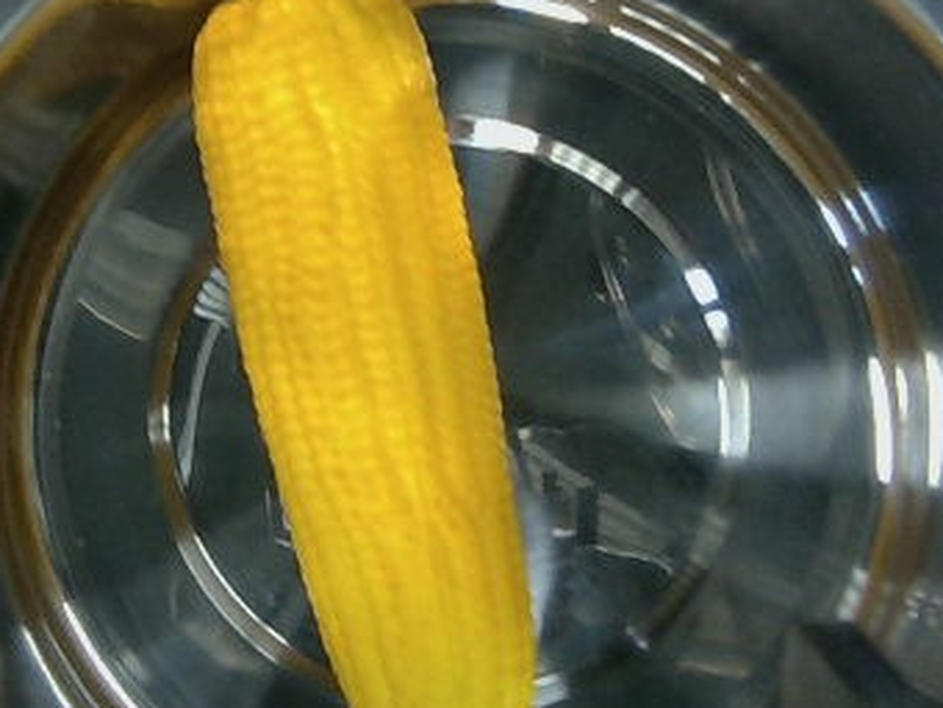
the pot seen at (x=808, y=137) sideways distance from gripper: 9.1 cm to the right
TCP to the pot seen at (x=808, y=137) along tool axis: 9.8 cm
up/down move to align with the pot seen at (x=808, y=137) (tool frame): 5.9 cm up
